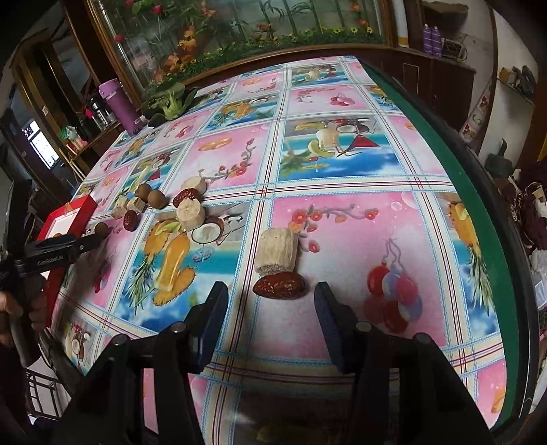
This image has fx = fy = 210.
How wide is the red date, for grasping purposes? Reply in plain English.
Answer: It's about 0.016 m across.
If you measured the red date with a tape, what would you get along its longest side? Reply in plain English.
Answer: 0.031 m, roughly.
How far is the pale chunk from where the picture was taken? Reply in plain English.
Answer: 0.121 m, roughly.
